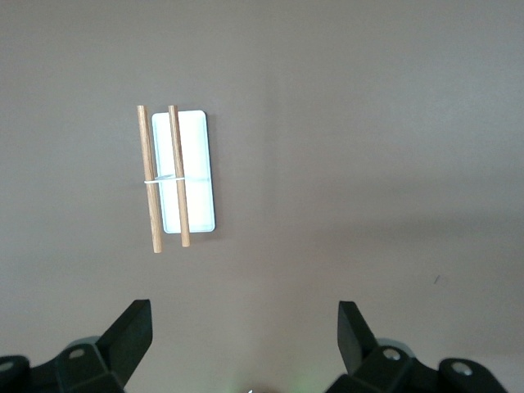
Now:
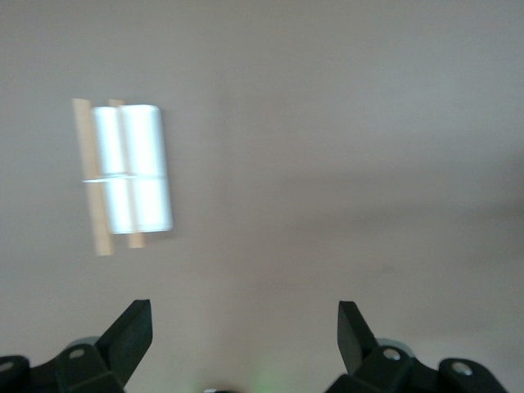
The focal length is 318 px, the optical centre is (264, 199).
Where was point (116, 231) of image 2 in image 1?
[167, 230]
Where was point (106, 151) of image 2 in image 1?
[160, 154]
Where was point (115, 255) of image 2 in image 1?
[166, 253]
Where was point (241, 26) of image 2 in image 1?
[289, 32]
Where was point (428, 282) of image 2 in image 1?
[485, 296]
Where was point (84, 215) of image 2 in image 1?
[138, 215]
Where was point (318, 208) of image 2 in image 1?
[364, 213]
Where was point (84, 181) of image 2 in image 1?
[139, 182]
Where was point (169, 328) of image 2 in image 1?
[213, 327]
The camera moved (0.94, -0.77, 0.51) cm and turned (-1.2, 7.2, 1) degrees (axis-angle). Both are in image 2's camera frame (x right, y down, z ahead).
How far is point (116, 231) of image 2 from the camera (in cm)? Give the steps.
Same point in image 1: (167, 230)
Lens distortion: small
Without the rotation = (167, 230) rotated by (1.2, -7.2, -1) degrees = (122, 227)
Shift in x = 122 - 116 = 6 px, too small to triangulate
Estimated depth ~ 61.8 cm
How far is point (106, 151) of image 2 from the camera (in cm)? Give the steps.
Same point in image 1: (160, 154)
Lens distortion: small
Without the rotation = (160, 154) rotated by (1.2, -7.2, -1) degrees = (112, 147)
Shift in x = 112 - 106 = 6 px, too small to triangulate
Estimated depth ~ 59.2 cm
